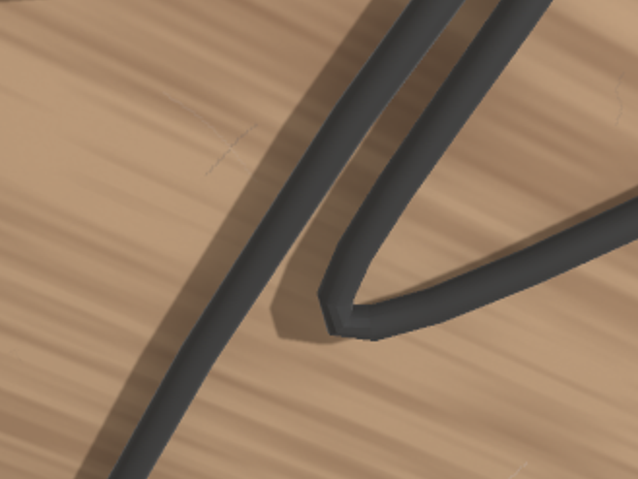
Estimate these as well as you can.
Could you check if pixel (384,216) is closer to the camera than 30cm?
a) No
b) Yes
b) Yes
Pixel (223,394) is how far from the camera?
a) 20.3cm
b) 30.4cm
a) 20.3cm
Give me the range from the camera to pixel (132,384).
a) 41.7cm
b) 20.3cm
b) 20.3cm
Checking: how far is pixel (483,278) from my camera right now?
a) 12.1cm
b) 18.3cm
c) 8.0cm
b) 18.3cm
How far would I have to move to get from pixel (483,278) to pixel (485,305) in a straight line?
0.6cm.
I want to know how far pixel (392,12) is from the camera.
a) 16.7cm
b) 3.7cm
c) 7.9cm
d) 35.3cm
a) 16.7cm
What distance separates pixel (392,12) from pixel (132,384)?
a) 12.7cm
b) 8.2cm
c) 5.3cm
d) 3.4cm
b) 8.2cm
